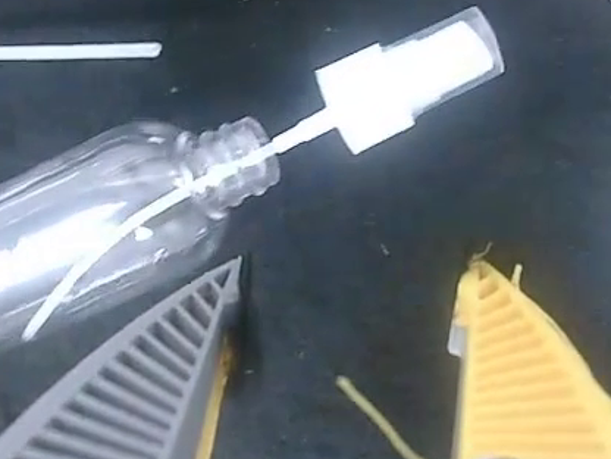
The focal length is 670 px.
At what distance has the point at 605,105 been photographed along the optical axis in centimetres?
16.8

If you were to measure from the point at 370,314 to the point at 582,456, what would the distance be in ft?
0.369

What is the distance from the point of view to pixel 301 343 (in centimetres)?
20.3

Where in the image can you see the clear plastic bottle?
(53, 258)

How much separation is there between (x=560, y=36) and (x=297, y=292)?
0.101 metres

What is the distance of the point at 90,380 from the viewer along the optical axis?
9.9 cm

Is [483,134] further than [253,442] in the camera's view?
No

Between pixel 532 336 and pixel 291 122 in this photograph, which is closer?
pixel 532 336

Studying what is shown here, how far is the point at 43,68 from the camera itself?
0.209m

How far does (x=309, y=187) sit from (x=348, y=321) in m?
0.041

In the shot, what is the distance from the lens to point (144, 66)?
0.200 meters

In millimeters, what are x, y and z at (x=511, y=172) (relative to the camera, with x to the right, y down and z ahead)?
(55, -15, 178)

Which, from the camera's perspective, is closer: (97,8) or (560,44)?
(560,44)

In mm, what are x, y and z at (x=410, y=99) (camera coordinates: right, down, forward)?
(26, -33, 166)

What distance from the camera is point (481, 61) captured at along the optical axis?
0.537 ft

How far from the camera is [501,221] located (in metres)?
0.181

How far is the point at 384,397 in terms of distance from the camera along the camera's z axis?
20.0 cm

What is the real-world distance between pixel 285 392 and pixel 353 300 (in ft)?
0.120
